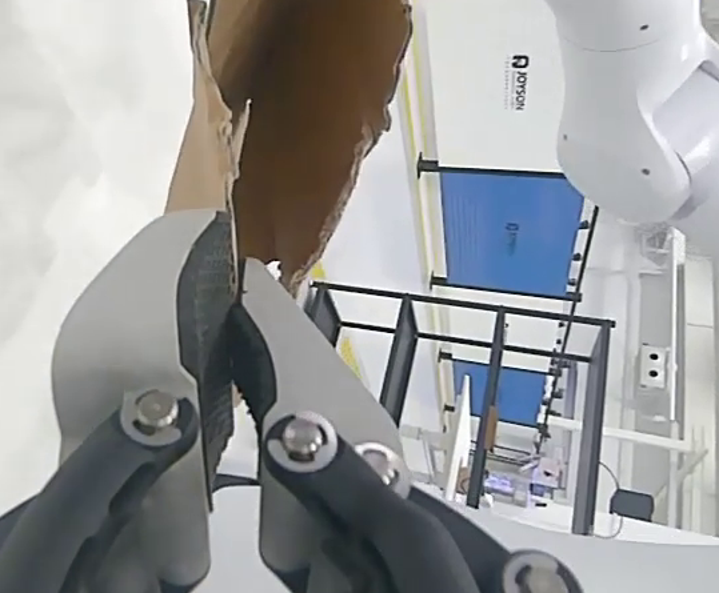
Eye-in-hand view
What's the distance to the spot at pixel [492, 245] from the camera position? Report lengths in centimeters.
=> About 416.3 centimetres from the camera.
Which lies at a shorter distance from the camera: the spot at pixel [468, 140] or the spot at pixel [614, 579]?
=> the spot at pixel [614, 579]
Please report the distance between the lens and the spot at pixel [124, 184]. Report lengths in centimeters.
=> Looks like 36.6 centimetres.
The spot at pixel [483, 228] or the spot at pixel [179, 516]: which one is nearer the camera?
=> The spot at pixel [179, 516], it seems.
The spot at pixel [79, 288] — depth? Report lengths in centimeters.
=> The spot at pixel [79, 288] sits about 33.7 centimetres away.
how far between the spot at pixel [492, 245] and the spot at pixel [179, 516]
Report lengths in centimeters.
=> Close to 417.6 centimetres.
